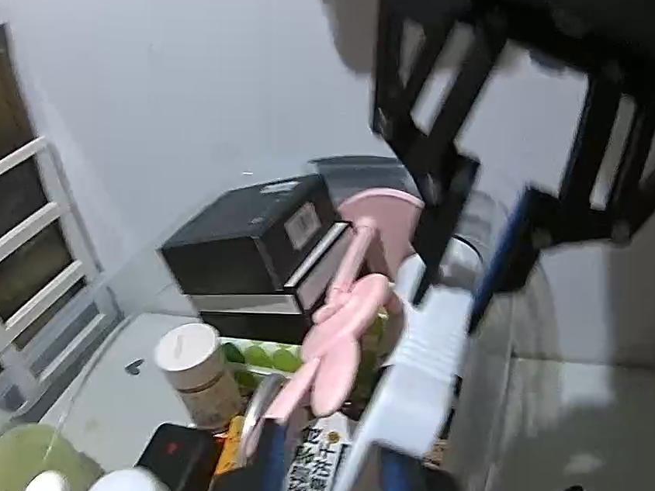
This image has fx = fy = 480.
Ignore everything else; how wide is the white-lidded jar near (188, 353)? Something like 4.1 cm.
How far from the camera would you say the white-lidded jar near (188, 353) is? Roughly 32.4 cm.
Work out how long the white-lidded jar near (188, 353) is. Approximately 7.8 cm.
